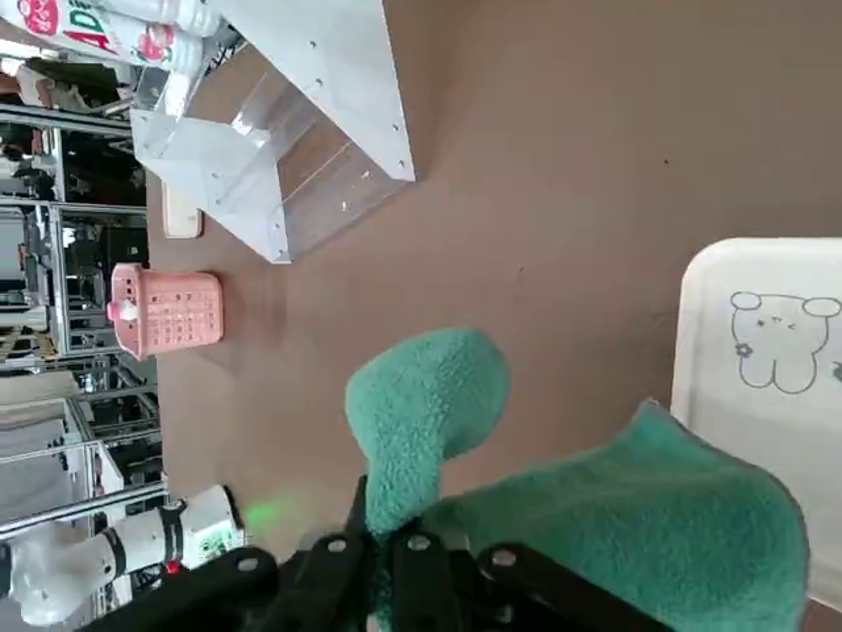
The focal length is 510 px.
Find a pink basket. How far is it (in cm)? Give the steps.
Position in the image: (179, 306)
Edge pixels: (165, 273), (165, 350)
Span in the image = 350 − 273 = 77 px
Actual span ≈ 15.9 cm
Depth = focal length × actual span / span in the image = 510 × 15.9 / 77 = 105.3 cm
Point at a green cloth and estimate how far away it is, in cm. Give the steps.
Position in the image: (671, 523)
Edge pixels: (347, 406), (808, 555)
Span in the image = √((808 − 347)² + (555 − 406)²) = 484 px
Actual span ≈ 14.7 cm
Depth = focal length × actual span / span in the image = 510 × 14.7 / 484 = 15.5 cm
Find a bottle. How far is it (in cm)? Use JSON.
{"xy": [76, 25], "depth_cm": 49.9}
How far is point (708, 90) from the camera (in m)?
0.349
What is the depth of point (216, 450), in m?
1.251
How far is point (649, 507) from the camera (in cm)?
15.8
